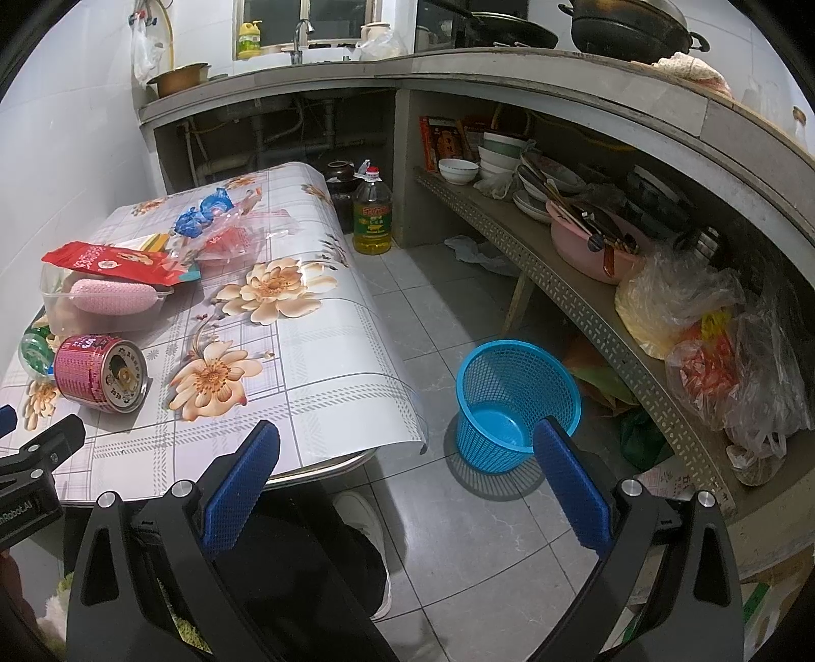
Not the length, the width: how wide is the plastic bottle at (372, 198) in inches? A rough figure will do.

6 inches.

